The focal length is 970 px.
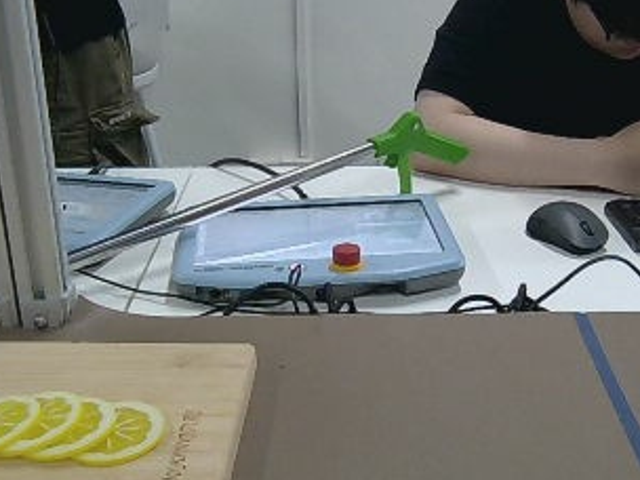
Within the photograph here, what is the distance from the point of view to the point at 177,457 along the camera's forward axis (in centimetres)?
52.2

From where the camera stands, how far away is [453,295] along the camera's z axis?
0.978m

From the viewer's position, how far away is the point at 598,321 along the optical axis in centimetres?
69.9

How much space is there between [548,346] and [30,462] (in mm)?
345

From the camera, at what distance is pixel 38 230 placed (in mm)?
669

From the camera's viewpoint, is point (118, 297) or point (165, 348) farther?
point (118, 297)

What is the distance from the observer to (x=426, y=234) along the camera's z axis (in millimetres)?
1063

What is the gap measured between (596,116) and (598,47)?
101mm

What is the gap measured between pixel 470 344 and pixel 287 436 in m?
0.165

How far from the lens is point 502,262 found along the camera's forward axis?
3.473ft

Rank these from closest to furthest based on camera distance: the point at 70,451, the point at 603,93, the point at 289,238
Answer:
the point at 70,451 → the point at 289,238 → the point at 603,93

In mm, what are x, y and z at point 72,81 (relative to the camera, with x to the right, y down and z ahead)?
(-409, -263, 1658)

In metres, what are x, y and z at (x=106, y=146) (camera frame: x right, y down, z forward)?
(-0.367, -0.161, 1.713)

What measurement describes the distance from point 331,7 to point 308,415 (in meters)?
2.079

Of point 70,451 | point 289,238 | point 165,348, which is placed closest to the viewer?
point 70,451

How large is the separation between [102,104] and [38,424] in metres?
1.231

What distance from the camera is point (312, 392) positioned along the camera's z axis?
0.615 m

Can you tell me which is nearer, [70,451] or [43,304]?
[70,451]

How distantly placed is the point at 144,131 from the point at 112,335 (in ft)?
3.917

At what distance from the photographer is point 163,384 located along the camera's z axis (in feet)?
1.957

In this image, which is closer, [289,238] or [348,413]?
[348,413]

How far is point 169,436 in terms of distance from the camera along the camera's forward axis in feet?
1.777

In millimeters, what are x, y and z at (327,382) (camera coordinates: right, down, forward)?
(5, 92, 628)
